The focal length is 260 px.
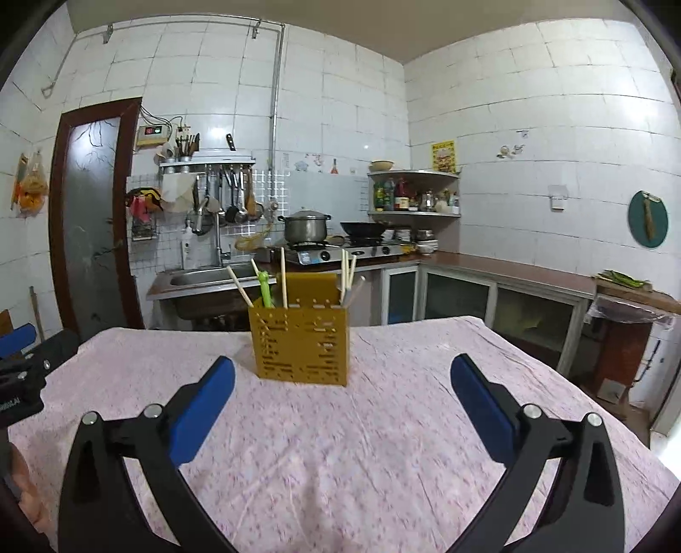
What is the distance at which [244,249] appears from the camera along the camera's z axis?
1.526 meters

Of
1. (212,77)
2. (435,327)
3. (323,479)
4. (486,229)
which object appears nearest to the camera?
(323,479)

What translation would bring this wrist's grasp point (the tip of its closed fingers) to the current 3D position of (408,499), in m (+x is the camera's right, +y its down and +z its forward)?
(0.064, 0.178, 0.053)

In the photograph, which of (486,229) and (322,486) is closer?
(322,486)

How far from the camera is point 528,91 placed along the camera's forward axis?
114.5 centimetres

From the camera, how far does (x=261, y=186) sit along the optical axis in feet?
5.152

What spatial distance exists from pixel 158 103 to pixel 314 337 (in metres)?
1.749

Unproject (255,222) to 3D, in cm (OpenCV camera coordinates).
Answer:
(-54.4, -36.0, 158.2)

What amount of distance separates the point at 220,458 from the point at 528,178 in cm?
205.1

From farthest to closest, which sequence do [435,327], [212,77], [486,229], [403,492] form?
[486,229] > [212,77] > [435,327] > [403,492]

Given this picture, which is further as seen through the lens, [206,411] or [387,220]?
[387,220]

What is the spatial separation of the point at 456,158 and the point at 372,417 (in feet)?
7.007

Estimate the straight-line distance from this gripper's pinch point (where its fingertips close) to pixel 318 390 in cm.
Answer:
28.7

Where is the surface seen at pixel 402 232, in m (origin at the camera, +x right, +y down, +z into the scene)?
(0.503, -0.379, 2.081)

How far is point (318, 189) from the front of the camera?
180.2 cm

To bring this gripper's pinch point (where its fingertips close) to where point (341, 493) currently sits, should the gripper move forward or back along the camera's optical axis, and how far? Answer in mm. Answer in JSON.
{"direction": "forward", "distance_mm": 67}

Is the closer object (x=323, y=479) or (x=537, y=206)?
(x=323, y=479)

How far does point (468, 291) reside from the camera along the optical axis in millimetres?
1376

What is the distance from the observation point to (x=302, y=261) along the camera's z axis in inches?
49.34

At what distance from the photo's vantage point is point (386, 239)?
1944mm

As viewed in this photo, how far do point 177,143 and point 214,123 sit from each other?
0.289 metres

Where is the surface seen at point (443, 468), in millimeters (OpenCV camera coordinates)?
(111, 206, 215)

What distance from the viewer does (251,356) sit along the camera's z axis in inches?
18.70

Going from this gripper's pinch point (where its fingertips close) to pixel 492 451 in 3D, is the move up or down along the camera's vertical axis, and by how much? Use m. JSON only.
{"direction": "down", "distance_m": 0.019}

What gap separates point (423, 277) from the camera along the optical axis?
64.05 inches

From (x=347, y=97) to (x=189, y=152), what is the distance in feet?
4.346

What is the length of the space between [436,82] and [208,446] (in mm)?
2735
